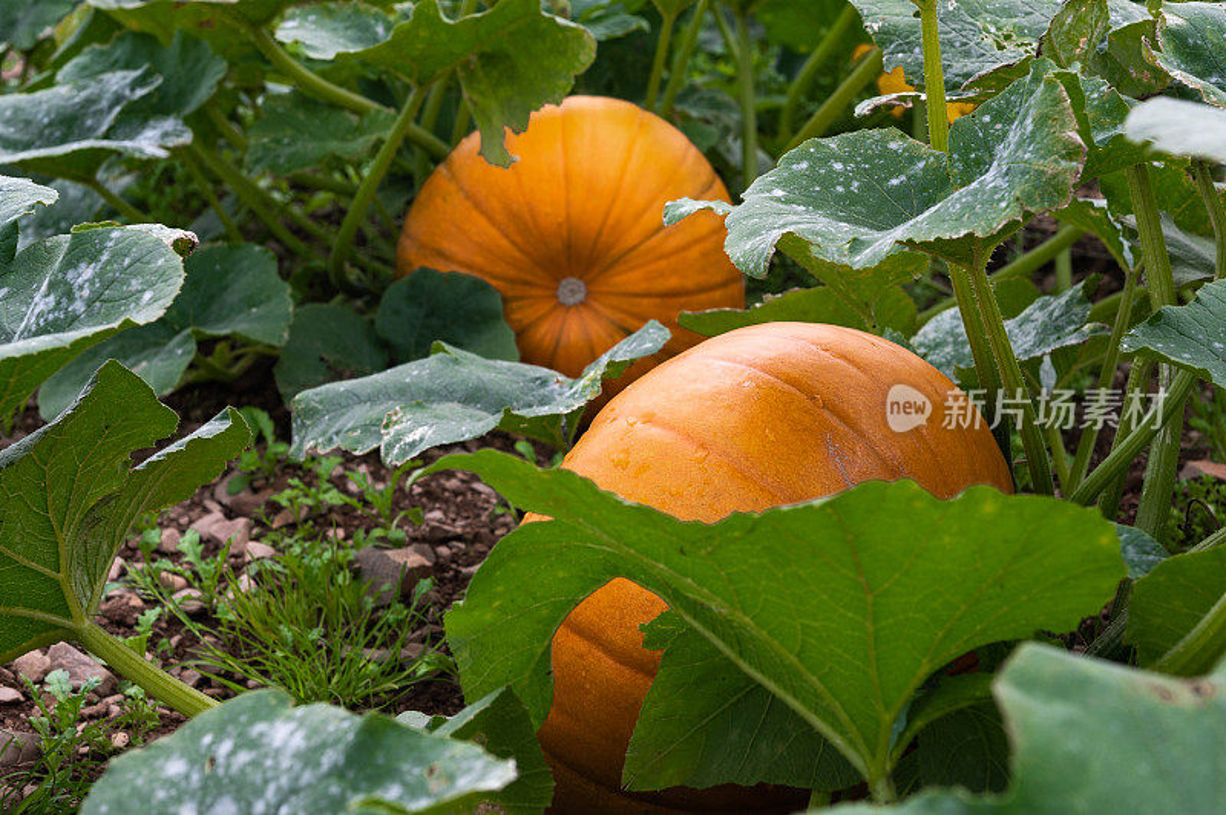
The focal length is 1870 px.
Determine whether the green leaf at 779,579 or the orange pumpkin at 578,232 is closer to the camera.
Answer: The green leaf, by the look of it.
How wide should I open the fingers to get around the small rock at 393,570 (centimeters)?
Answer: 5.6 cm
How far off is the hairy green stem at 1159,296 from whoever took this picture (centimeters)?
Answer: Close to 119.3 cm.
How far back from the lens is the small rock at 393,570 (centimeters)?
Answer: Around 144.2 cm.
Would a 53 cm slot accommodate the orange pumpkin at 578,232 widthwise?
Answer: yes
